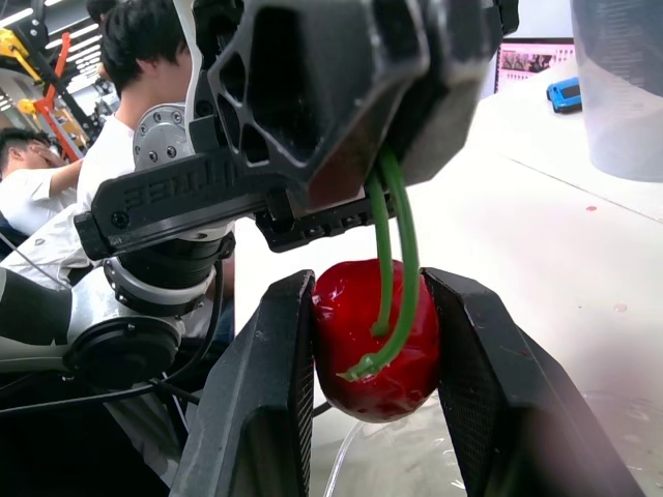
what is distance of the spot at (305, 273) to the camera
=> 9.0 centimeters
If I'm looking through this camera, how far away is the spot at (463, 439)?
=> 7.0 centimeters
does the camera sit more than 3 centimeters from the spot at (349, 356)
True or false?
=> True
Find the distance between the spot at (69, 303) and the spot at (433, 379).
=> 26.6 centimeters
